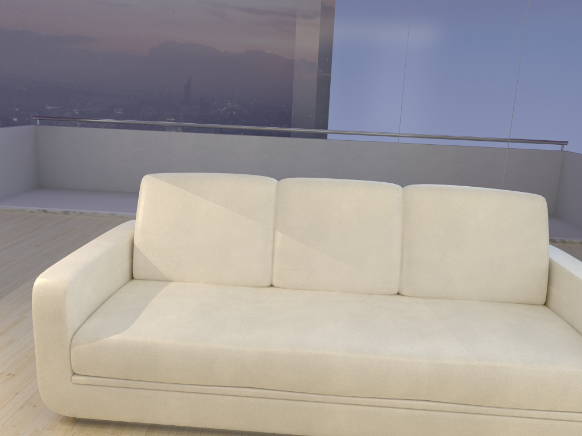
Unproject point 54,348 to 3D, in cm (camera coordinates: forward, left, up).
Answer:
(179, 84, -46)

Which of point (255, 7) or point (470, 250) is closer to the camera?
point (470, 250)

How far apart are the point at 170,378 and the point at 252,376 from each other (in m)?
0.29

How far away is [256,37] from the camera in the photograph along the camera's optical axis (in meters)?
10.3

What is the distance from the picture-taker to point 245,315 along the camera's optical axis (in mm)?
1959

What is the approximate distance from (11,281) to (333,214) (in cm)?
223

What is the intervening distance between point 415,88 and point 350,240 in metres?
2.78

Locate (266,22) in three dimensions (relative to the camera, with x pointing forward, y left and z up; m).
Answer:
(10.34, 0.51, 4.02)

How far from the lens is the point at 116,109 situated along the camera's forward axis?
892cm

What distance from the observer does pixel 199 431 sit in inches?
73.3

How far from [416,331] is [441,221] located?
0.56 meters

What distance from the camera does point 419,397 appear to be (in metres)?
1.75

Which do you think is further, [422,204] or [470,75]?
[470,75]

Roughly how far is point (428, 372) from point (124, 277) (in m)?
1.35

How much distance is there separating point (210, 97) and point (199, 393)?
8.77m

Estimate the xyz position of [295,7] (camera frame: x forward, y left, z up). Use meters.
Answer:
(10.68, -0.10, 4.46)

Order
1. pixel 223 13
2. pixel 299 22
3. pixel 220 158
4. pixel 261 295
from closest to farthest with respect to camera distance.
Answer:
pixel 261 295 < pixel 299 22 < pixel 220 158 < pixel 223 13

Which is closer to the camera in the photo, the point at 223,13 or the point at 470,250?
the point at 470,250

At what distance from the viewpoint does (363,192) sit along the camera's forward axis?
89.4 inches

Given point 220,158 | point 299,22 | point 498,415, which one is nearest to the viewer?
point 498,415

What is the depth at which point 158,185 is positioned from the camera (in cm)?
232

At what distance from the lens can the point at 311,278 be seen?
224cm

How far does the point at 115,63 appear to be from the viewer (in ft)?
28.7
